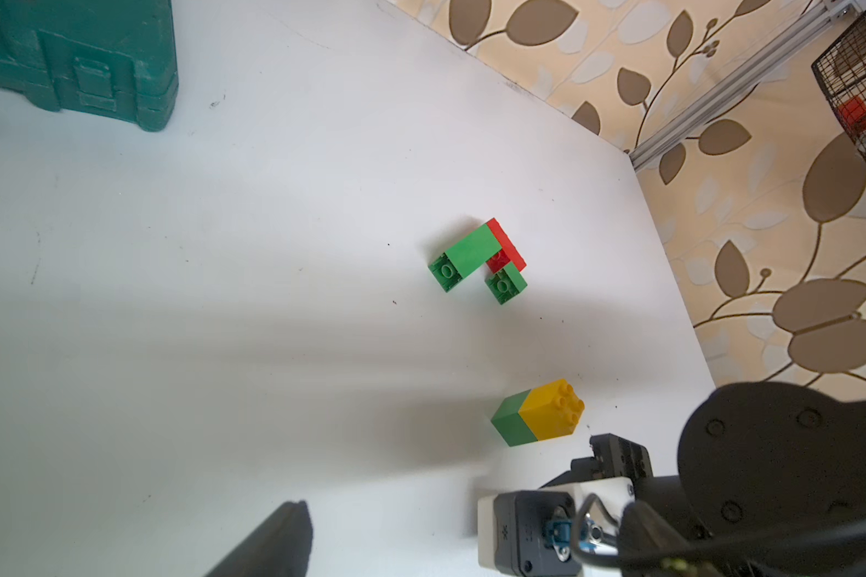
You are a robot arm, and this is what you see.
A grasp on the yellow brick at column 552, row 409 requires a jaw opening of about five centimetres.
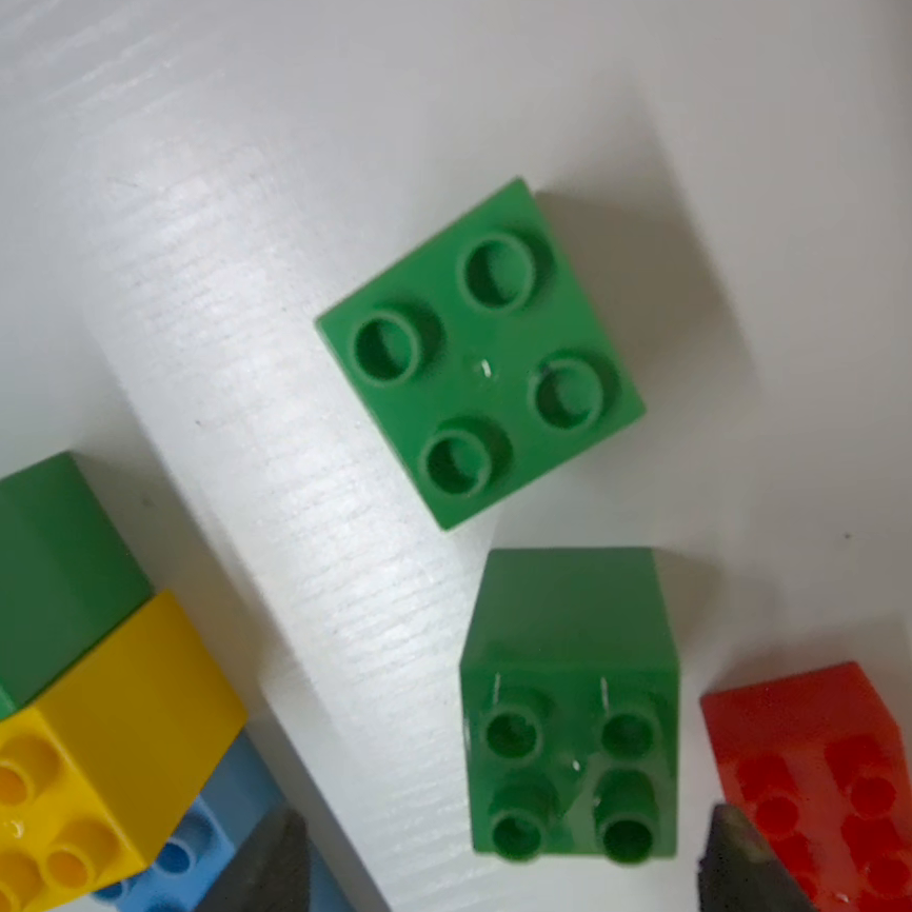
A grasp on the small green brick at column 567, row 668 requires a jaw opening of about three centimetres.
